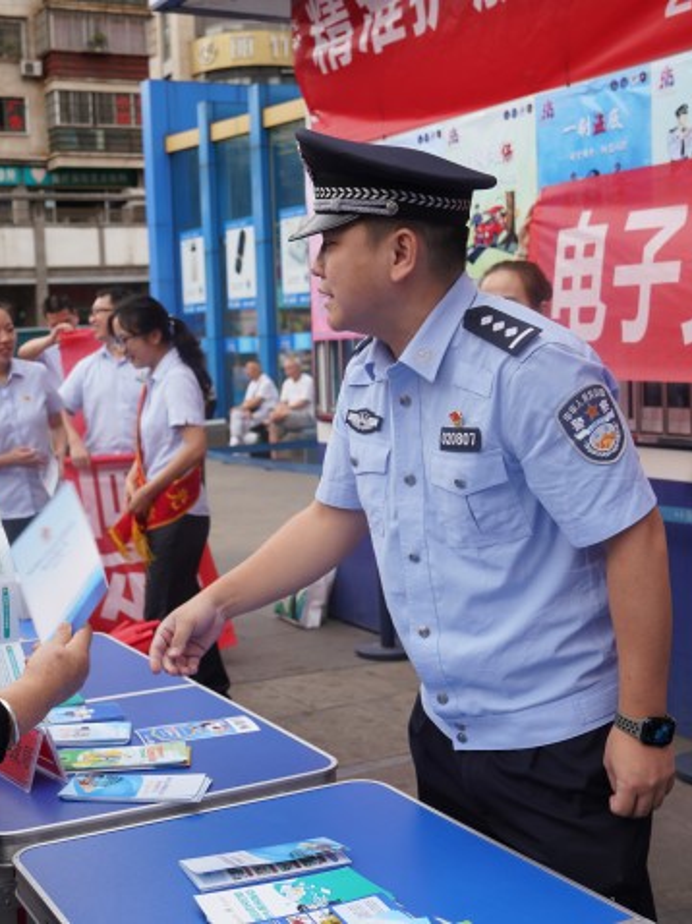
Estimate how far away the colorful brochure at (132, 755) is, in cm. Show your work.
Edges: (60, 762), (192, 753)
Physical size ≈ 27.2 cm
Size in the image = √((192 - 60)² + (762 - 753)²) = 132 px
Focal length ≈ 1180 px
Distance = focal length · physical size / size in the image = 1180 · 27.2 / 132 = 243.2 cm
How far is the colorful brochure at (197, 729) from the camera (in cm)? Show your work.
Edges: (137, 738), (257, 722)
Physical size ≈ 26.8 cm
Size in the image = √((257 - 137)² + (738 - 722)²) = 121 px
Distance = focal length · physical size / size in the image = 1180 · 26.8 / 121 = 261.4 cm
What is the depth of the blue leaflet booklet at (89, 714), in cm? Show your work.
Edges: (45, 718), (124, 714)
Physical size ≈ 18.4 cm
Size in the image = √((124 - 45)² + (718 - 714)²) = 79 px
Distance = focal length · physical size / size in the image = 1180 · 18.4 / 79 = 274.8 cm
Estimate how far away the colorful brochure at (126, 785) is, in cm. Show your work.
Edges: (59, 789), (209, 787)
Physical size ≈ 28.8 cm
Size in the image = √((209 - 59)² + (789 - 787)²) = 150 px
Distance = focal length · physical size / size in the image = 1180 · 28.8 / 150 = 226.6 cm
